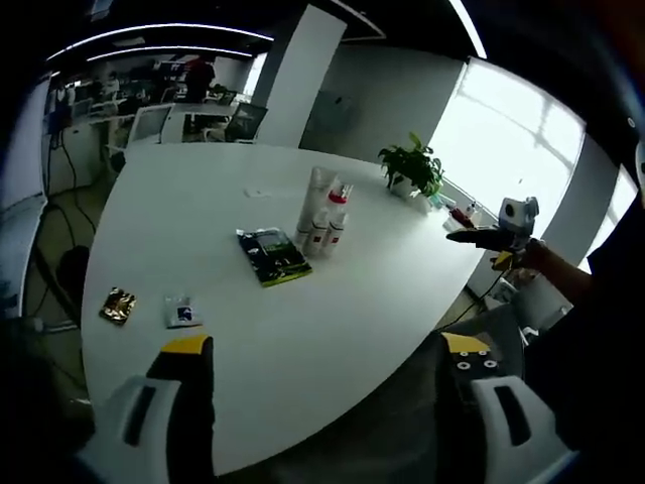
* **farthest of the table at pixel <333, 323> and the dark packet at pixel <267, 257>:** dark packet
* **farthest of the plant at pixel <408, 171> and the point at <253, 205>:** plant at pixel <408, 171>
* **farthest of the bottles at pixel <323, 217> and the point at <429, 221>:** point at <429, 221>
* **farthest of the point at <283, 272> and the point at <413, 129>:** point at <413, 129>
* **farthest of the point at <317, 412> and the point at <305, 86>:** point at <305, 86>
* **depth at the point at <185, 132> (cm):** 276
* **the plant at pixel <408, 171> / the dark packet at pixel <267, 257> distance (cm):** 95
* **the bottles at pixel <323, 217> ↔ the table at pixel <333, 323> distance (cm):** 20
